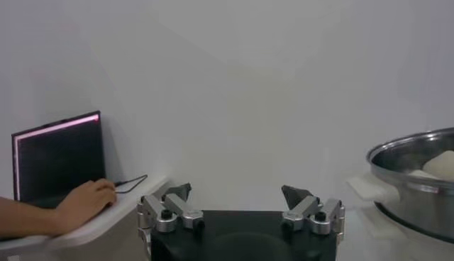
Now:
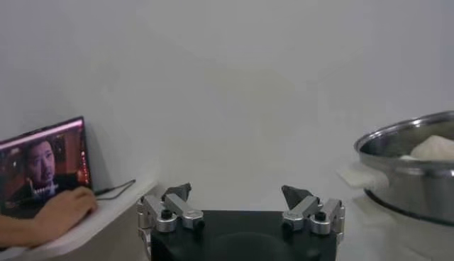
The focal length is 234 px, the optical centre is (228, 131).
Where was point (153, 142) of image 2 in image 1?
[166, 140]
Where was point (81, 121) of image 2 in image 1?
[97, 116]
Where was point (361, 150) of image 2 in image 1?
[373, 161]
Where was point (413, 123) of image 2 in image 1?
[427, 136]
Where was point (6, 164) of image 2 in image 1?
[26, 154]
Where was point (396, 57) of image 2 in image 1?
[413, 68]
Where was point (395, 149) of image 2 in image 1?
[408, 162]
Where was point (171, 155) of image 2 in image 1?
[183, 153]
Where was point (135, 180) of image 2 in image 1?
[147, 175]
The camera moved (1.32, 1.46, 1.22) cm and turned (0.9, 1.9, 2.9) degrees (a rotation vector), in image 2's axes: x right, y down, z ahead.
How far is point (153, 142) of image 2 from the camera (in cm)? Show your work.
In image 1: (166, 140)
Lens distortion: small
Without the rotation = (166, 140) rotated by (-0.9, -1.9, -2.9) degrees = (158, 147)
Disparity in x = 158 - 153 = 5 px, too small to triangulate
Depth ≈ 70.6 cm
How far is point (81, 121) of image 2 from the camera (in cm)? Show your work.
In image 1: (97, 116)
Lens distortion: small
Without the rotation = (97, 116) rotated by (-0.9, -1.9, -2.9) degrees = (86, 126)
Disparity in x = 86 - 81 = 5 px, too small to triangulate
Depth ≈ 70.8 cm
